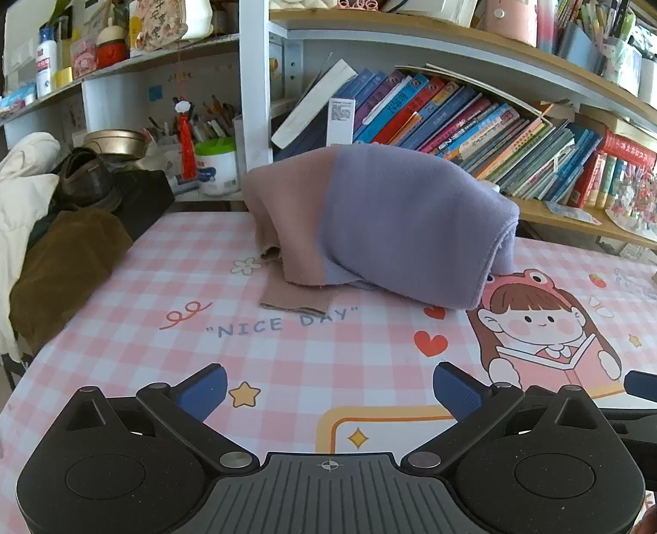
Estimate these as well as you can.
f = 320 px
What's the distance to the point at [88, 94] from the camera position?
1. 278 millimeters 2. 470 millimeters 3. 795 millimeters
2.
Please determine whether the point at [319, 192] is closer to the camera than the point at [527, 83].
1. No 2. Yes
2.
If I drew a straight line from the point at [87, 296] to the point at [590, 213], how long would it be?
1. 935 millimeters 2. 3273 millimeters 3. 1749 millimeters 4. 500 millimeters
1.
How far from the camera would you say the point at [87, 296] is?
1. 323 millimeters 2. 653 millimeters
1.
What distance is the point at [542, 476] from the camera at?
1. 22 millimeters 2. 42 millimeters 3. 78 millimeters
2.
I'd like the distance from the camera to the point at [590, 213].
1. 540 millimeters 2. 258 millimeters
1.
